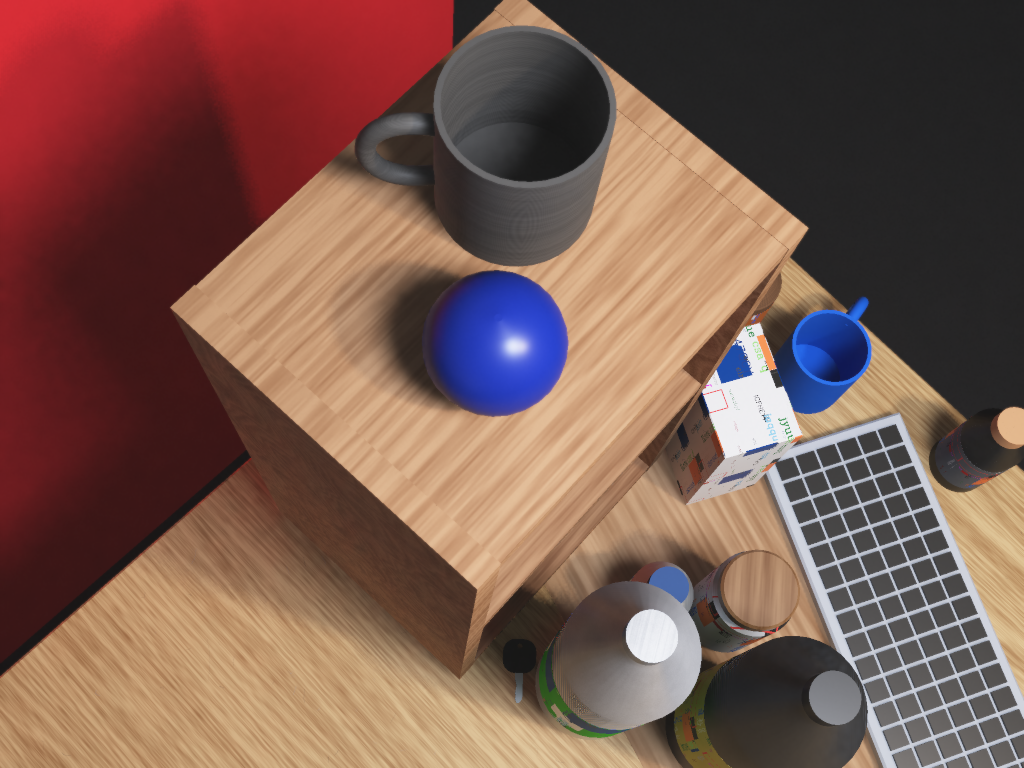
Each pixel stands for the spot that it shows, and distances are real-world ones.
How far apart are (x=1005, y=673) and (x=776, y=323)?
13.52 inches

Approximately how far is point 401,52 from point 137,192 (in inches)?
13.20

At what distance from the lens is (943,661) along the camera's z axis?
1037 mm

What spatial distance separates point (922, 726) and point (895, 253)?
3.992 ft

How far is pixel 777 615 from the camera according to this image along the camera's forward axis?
3.032 feet

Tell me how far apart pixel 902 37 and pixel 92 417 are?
4.985 feet

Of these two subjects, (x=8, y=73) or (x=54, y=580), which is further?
(x=54, y=580)

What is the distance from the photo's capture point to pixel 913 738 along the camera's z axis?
1017 millimetres

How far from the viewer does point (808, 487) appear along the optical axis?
1.08 metres

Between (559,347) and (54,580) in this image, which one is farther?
(54,580)

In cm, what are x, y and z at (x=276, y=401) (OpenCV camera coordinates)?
(-11.1, 0.8, 61.0)

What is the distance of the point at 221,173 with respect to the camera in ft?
4.08

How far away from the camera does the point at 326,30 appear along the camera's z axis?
119.2 cm

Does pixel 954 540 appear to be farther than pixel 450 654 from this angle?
Yes

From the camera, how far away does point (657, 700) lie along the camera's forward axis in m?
0.79

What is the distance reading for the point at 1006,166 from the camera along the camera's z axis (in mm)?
2158

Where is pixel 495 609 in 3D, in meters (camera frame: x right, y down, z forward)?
(-0.010, 0.141, 0.809)
